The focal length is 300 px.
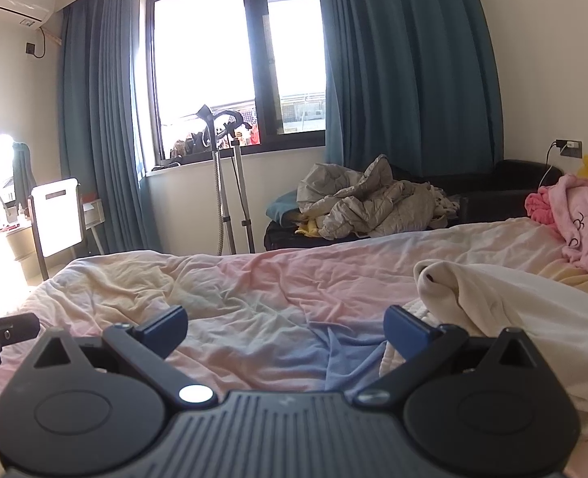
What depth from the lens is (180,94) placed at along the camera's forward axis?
185.3cm

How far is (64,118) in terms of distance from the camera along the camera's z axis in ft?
5.183

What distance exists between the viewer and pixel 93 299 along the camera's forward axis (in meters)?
0.508

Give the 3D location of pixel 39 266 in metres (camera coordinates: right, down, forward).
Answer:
(-1.275, 0.144, 1.114)

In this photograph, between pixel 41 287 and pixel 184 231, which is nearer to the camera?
pixel 41 287

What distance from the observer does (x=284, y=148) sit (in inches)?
72.01

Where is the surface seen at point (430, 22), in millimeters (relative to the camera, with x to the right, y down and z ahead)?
(888, -1380, 1421)

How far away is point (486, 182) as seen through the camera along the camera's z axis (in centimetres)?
168.1

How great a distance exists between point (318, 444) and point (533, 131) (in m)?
2.003

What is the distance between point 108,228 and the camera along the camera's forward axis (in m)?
1.804

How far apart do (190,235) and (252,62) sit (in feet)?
3.945

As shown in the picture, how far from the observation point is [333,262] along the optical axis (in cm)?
63.5

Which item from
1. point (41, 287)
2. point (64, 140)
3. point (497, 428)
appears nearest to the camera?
point (497, 428)

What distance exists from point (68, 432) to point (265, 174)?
1.842m

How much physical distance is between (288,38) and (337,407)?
6.964 feet

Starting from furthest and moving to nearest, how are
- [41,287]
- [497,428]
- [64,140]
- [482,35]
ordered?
[64,140] → [482,35] → [41,287] → [497,428]

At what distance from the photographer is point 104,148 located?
165.9cm

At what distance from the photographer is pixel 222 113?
1.350 m

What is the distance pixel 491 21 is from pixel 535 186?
1174 millimetres

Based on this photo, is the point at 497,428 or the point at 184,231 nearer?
the point at 497,428

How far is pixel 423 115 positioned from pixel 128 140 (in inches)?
72.64

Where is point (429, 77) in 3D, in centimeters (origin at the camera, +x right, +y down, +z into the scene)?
(84.5, -98.9, 154.0)

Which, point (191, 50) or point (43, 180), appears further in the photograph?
point (191, 50)
